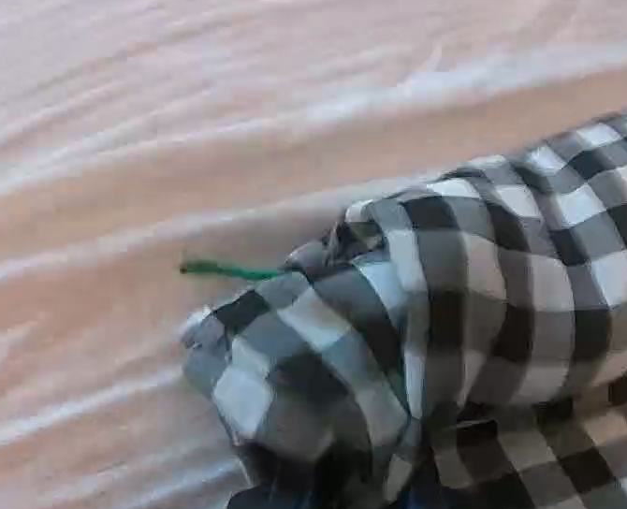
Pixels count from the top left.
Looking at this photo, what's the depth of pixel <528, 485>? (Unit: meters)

About 0.124 m from the camera.

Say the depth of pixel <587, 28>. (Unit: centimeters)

About 21.5 cm from the camera.

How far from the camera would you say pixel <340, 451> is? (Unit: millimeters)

The camera is 100 mm from pixel <340, 451>.

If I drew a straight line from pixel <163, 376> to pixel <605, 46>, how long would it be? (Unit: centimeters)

Roughly 21.5 cm.

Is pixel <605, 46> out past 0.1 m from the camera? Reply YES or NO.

YES

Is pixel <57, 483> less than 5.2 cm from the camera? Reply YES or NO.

NO

